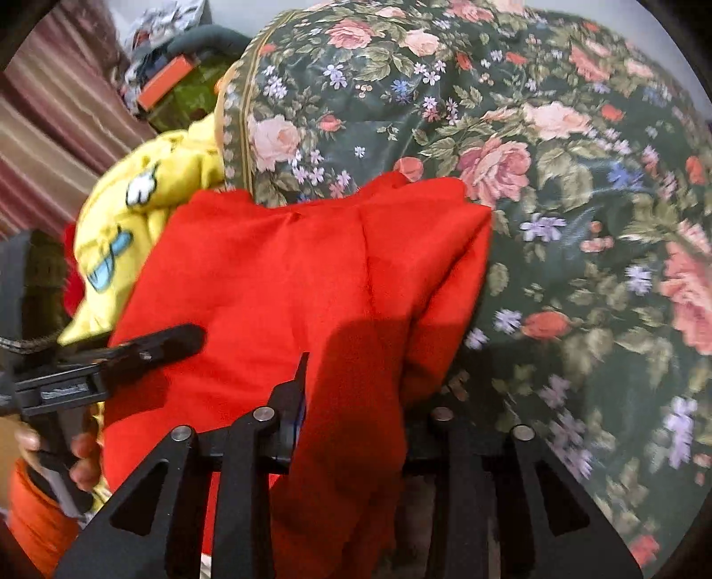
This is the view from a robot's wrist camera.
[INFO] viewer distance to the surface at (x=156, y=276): 15.4 cm
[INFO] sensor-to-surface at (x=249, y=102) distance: 21.3 cm
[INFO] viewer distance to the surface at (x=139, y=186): 21.0 cm
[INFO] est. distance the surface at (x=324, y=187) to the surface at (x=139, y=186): 19.9 cm
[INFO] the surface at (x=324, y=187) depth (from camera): 24.0 cm
